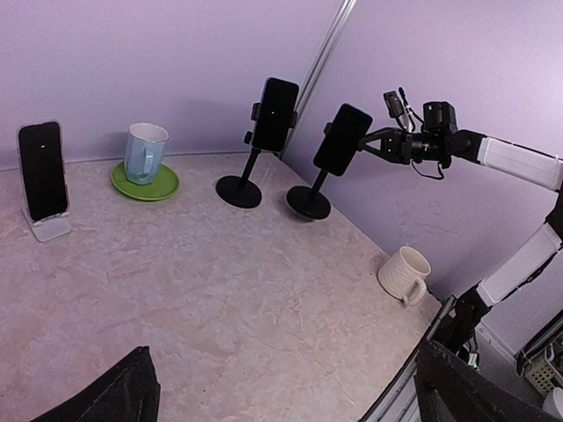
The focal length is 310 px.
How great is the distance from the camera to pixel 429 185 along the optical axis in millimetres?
769

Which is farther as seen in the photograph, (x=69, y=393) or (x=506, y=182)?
(x=506, y=182)

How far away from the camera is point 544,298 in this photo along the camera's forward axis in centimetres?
57.0

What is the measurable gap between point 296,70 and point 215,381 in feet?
2.794

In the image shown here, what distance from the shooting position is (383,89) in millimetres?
805

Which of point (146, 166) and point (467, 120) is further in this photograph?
point (467, 120)

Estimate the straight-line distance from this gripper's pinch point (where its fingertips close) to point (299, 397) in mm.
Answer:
352

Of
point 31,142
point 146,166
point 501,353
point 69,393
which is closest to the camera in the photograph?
point 69,393

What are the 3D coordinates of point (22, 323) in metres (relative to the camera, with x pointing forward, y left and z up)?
(0.280, 0.332, -0.143)

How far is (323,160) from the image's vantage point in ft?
2.080

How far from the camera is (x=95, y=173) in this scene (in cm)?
57.1

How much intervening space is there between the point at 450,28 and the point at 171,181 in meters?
0.800

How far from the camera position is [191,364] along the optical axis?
1.180 feet

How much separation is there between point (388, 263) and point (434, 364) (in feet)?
2.058

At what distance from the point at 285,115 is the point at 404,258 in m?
0.417

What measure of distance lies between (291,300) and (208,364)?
20.2 centimetres

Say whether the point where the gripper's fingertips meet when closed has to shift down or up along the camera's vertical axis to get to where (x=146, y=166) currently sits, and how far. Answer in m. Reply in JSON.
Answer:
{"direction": "up", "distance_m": 0.139}

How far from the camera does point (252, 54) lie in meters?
0.742

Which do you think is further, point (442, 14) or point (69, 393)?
point (442, 14)

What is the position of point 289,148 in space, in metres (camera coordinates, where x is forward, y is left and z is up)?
(1.073, -0.026, 0.222)

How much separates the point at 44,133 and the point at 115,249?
21.7 centimetres

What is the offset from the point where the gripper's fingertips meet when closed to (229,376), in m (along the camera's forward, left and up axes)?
(0.272, 0.072, -0.167)

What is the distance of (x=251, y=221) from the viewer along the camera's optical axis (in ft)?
2.198

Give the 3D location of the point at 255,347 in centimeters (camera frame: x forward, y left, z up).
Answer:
(42.1, 3.9, -19.8)

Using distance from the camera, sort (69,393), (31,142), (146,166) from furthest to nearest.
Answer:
(146,166), (31,142), (69,393)

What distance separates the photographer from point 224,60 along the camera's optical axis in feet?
2.303

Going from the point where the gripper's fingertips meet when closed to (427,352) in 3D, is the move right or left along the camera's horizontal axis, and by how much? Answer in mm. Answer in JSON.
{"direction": "right", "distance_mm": 46}
